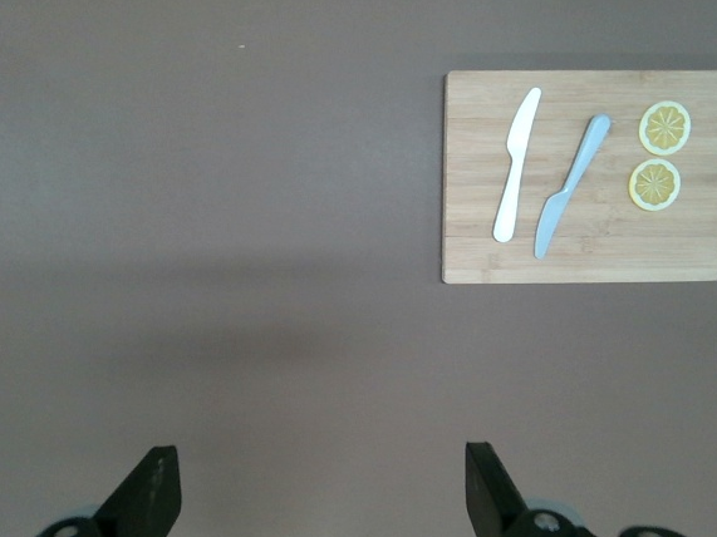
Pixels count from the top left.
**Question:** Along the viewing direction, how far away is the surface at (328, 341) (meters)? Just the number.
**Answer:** 0.588

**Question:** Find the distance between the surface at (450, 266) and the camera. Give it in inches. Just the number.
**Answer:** 22.3

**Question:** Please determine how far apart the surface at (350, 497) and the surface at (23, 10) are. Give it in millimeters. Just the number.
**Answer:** 687

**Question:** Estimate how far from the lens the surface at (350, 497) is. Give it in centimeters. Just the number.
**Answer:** 61.4

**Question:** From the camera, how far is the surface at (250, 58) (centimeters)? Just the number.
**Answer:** 54.5

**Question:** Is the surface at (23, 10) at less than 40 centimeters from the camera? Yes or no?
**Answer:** no

